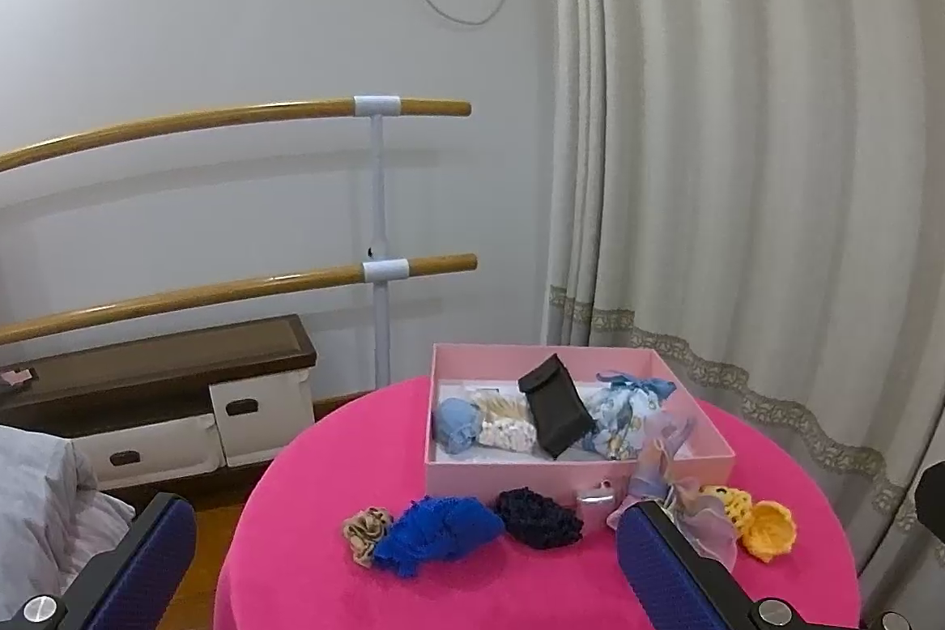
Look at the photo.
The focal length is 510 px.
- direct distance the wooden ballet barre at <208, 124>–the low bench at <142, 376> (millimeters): 716
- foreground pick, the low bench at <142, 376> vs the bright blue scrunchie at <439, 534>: bright blue scrunchie
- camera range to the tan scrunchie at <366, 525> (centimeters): 41.0
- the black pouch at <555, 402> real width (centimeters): 5.7
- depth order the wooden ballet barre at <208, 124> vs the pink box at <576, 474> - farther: wooden ballet barre
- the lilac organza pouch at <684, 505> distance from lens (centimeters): 35.4
